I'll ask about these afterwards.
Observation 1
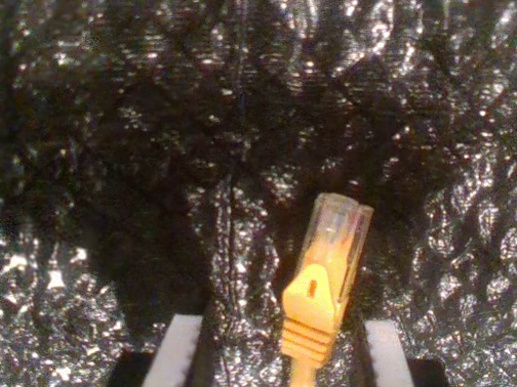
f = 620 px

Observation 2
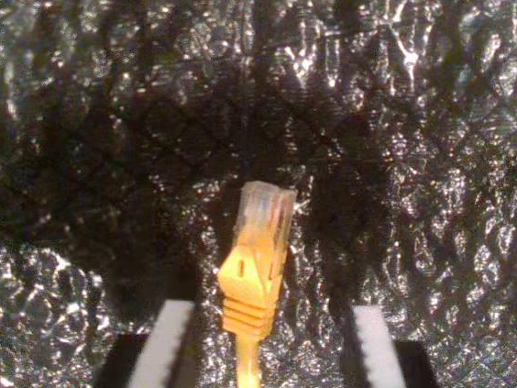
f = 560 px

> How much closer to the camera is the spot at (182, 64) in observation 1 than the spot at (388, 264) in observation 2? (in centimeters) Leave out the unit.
3.2
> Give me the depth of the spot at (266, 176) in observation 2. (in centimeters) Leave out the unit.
13.2
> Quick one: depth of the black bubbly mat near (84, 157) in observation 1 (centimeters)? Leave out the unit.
12.3
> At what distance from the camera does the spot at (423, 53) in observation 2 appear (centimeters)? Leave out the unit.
12.4
